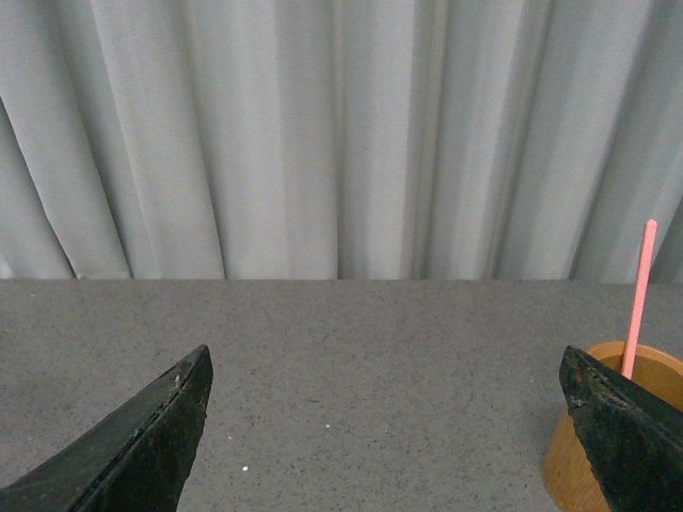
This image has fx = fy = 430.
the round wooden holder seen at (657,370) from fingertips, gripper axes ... right 23.3 cm / down 16.4 cm / forward 16.1 cm
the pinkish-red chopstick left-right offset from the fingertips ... right 22.6 cm
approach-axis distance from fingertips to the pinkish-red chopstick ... 21.4 cm
